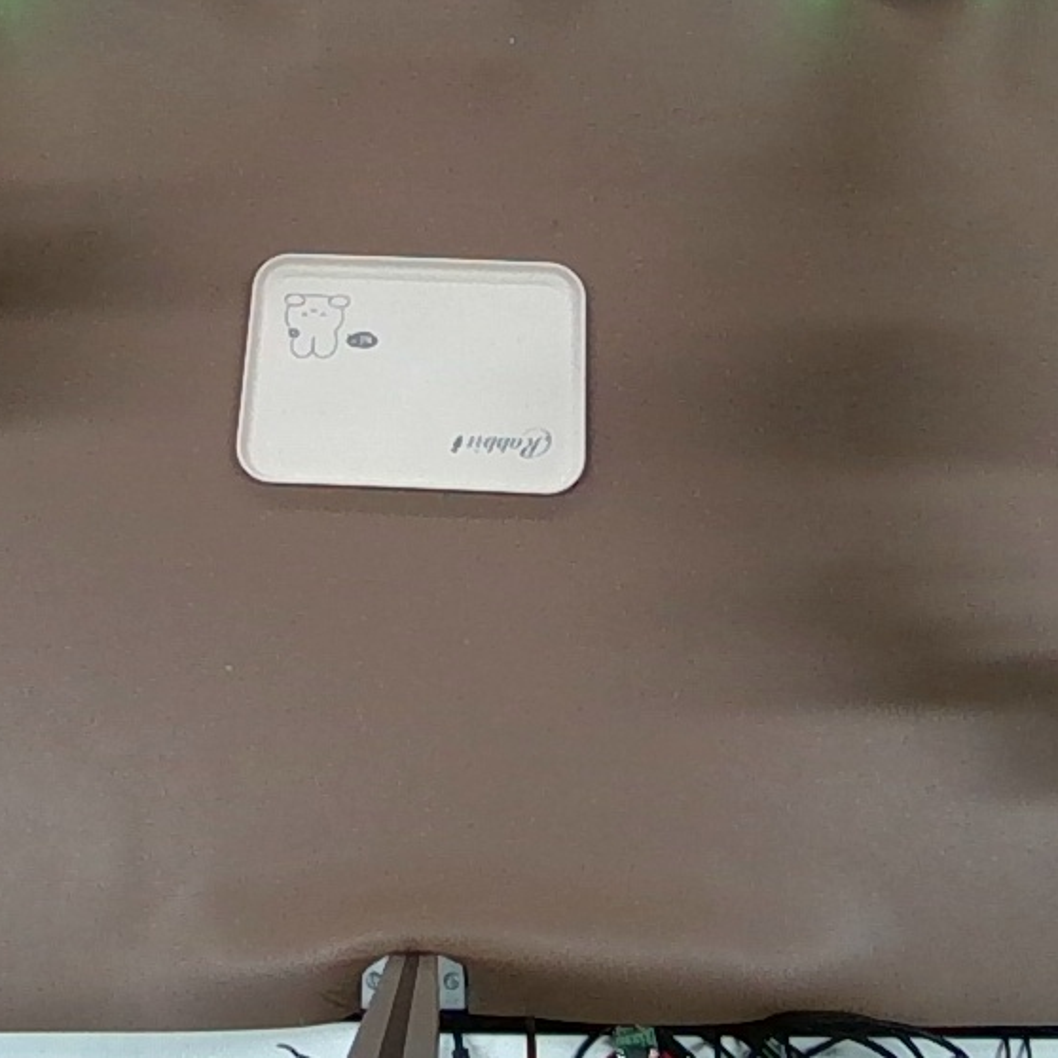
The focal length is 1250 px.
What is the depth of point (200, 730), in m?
1.027
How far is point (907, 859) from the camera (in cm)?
97.9
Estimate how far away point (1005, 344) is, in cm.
113.0
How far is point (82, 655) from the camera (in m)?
1.054
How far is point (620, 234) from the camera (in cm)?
117.9
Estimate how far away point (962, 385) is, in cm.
112.2
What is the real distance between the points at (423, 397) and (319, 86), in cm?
33.8
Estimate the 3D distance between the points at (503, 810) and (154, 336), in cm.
51.4
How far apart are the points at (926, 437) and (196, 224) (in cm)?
69.4
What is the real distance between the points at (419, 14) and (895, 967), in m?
0.939
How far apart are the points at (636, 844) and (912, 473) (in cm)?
39.9
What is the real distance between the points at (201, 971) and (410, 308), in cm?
57.6
